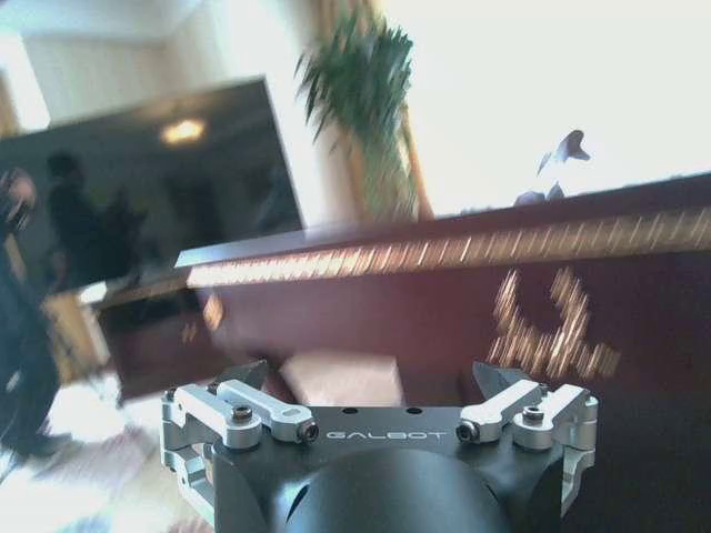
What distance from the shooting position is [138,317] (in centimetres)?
219.7
